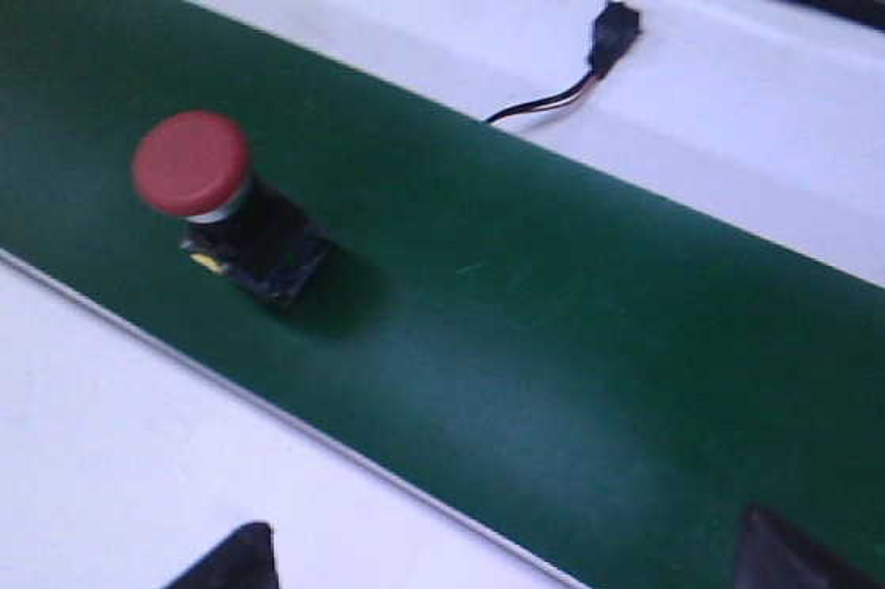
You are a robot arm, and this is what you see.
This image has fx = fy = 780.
<question>Suppose the picture is rotated 270 degrees counterclockwise. Is the red button at pixel (192, 162) then in the top or bottom half?</question>
<answer>top</answer>
<question>If the wrist turned the camera toward the red button at pixel (192, 162), would it be turning right or left?</question>
<answer>left</answer>
